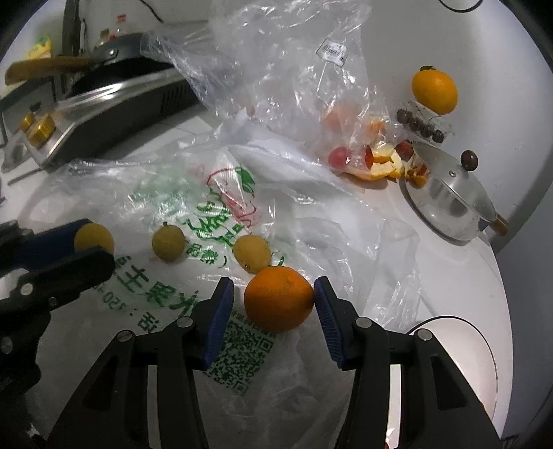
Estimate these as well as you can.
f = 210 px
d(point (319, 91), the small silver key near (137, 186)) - not in view
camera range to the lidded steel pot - 18 cm
